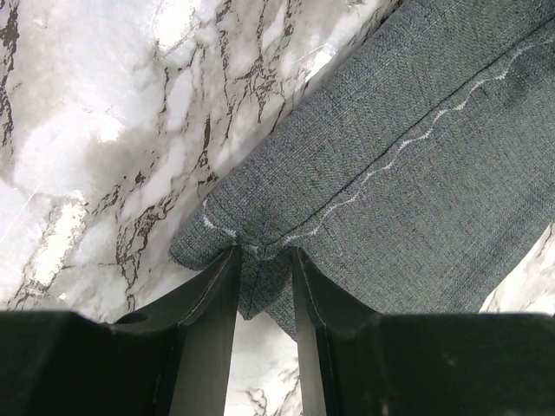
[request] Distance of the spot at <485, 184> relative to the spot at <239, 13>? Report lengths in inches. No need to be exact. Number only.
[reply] 6
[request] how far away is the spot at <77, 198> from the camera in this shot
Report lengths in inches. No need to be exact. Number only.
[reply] 5
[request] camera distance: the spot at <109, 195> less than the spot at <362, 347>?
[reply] No.
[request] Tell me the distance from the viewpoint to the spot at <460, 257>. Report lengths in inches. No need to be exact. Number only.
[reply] 8
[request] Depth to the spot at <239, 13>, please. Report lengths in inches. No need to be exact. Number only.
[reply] 5
